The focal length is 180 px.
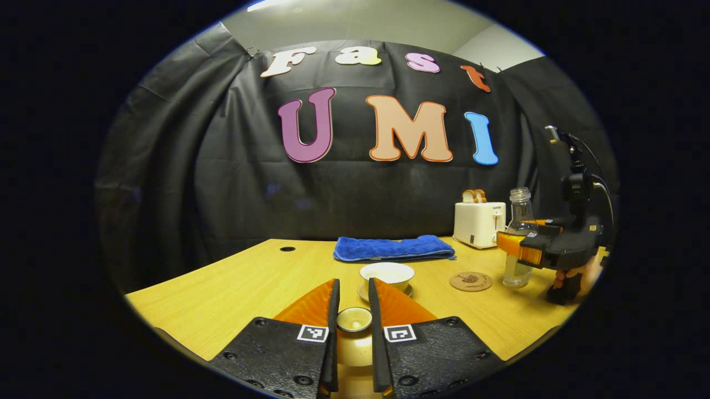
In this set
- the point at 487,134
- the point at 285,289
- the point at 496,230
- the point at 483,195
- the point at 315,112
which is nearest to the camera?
the point at 285,289

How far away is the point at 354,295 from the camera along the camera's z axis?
0.854 ft

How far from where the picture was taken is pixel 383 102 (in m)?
0.567

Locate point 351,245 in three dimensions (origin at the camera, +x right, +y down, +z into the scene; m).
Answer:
(-0.009, 0.143, 0.514)

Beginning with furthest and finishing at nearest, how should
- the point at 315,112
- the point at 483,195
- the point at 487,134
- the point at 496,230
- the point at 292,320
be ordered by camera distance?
the point at 487,134 → the point at 315,112 → the point at 483,195 → the point at 496,230 → the point at 292,320

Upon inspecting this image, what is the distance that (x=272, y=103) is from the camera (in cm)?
61.1

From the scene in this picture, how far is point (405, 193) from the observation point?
24.60 inches

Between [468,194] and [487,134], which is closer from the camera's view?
[468,194]

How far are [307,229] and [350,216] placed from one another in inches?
7.07

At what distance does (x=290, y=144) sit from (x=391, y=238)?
1.861 feet

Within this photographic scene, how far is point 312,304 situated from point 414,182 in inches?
23.55

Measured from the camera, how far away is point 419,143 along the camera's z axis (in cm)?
59.2

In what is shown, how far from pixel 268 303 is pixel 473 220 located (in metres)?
0.572

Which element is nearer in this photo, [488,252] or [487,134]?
[488,252]

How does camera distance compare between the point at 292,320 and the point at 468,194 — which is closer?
the point at 292,320

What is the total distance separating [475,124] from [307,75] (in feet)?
2.637

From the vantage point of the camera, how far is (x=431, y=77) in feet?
1.901

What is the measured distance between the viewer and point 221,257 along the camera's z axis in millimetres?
544

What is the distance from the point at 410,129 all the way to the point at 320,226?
539 mm

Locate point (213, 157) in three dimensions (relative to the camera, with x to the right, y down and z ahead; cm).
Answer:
(-55.0, -20.2, 50.5)

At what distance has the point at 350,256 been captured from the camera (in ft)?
1.429

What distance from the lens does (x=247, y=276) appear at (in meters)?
0.297

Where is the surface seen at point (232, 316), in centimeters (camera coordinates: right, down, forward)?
(-17.1, 17.9, 15.1)
